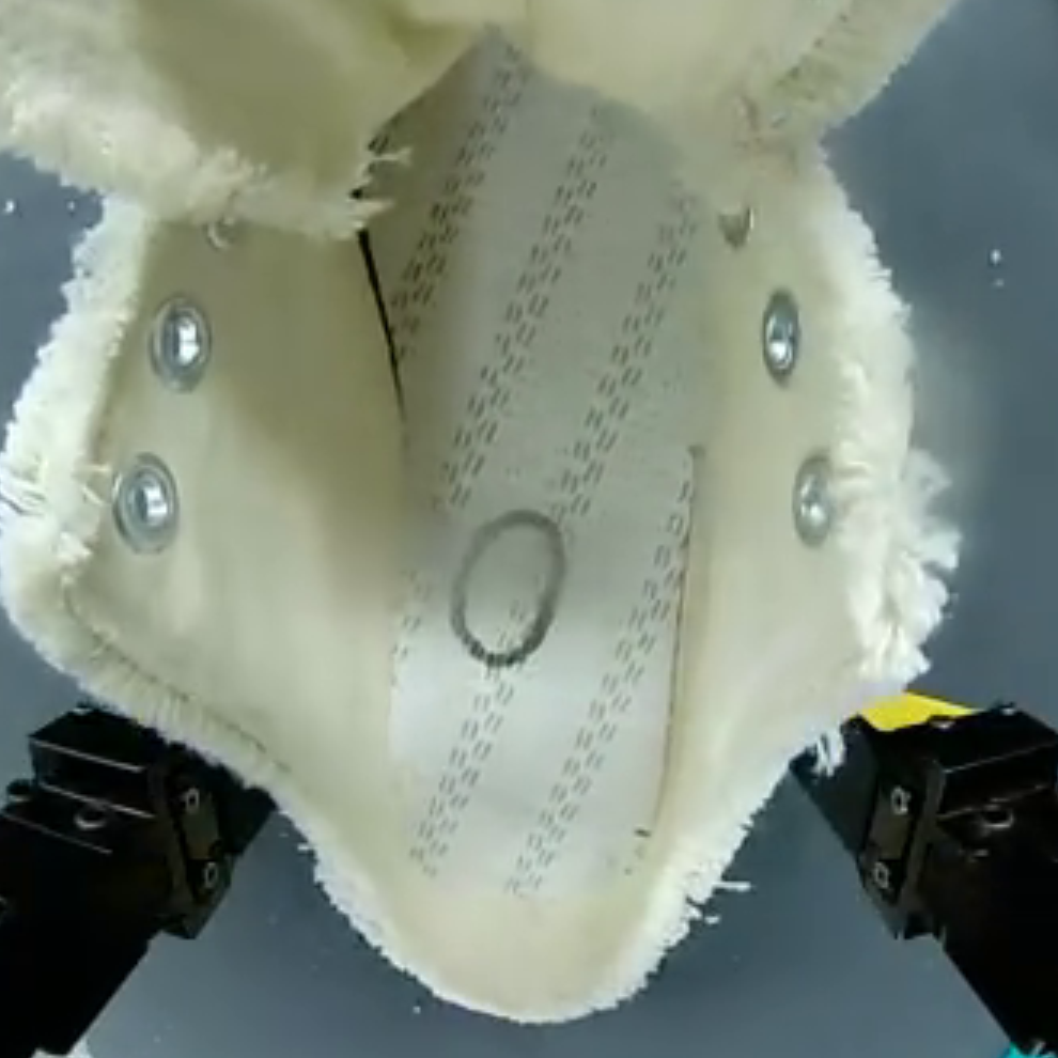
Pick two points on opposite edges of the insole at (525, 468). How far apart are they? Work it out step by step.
True size ~ 6.0 cm
Endpoints: (405, 468), (690, 468)
Size in pixels = 690 - 405 = 285 px
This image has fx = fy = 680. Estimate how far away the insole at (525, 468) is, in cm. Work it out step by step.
Distance from the camera = focal length * true size / size in pixels = 680 * 6.0 / 285 = 14.3 cm
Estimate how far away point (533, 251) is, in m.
0.141
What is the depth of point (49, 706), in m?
0.148
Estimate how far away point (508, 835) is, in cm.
13.8
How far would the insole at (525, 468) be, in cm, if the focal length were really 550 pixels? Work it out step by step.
Distance from the camera = focal length * true size / size in pixels = 550 * 6.0 / 285 = 11.6 cm
